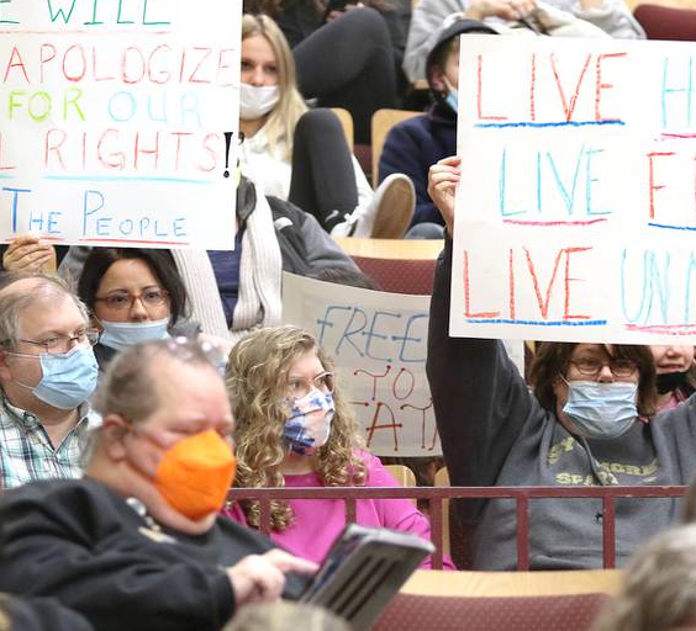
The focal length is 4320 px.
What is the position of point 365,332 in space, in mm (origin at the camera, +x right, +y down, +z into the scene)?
(44, 41, 10711)

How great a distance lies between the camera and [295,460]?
9204 mm

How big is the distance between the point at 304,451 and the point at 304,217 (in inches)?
129

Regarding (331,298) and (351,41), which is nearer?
(331,298)

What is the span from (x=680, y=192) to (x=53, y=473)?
1513mm

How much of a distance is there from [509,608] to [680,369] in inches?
117

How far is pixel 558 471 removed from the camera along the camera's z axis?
9366mm

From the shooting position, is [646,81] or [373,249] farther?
[373,249]

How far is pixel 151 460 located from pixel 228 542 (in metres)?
0.28

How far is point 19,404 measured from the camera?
948cm

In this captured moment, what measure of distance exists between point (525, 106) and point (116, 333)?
57.7 inches

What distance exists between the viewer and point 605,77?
9.54 meters

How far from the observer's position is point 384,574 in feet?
22.6

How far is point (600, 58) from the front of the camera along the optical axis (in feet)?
31.3

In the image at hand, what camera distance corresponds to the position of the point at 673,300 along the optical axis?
9466 millimetres

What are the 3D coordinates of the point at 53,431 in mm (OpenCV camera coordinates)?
(-646, 256, 9495)

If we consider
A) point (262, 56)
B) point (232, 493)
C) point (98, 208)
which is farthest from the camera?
point (262, 56)

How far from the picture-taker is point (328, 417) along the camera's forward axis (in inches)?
359

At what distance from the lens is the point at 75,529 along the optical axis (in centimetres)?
688

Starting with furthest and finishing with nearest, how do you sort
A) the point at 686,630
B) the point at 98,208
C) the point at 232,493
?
1. the point at 98,208
2. the point at 232,493
3. the point at 686,630

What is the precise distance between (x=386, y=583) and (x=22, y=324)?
2651 millimetres

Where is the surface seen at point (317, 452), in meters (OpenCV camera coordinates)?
(-0.06, 0.29, 9.20)

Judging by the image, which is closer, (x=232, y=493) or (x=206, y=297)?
(x=232, y=493)
